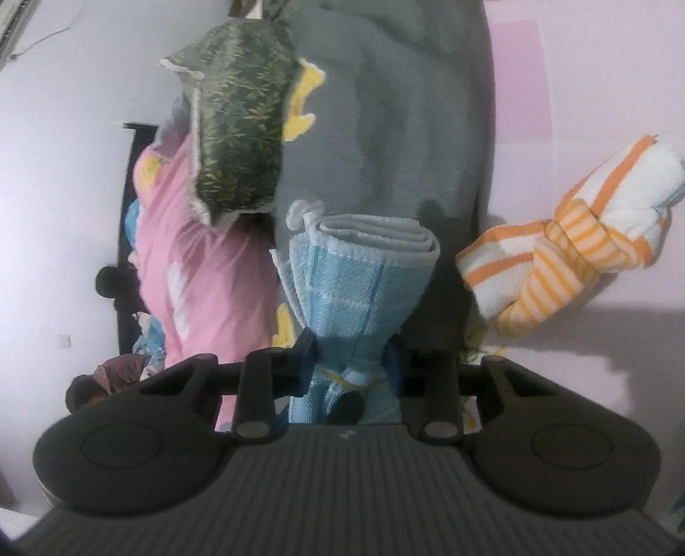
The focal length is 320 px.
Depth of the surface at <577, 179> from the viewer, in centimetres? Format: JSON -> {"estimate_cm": 14.6}
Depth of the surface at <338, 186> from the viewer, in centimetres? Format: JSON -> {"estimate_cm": 21.4}
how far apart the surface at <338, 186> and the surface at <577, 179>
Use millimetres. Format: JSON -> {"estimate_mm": 156}
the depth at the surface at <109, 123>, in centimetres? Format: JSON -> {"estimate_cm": 171.5}
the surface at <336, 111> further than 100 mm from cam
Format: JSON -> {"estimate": true}
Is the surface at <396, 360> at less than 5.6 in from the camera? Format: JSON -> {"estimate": true}
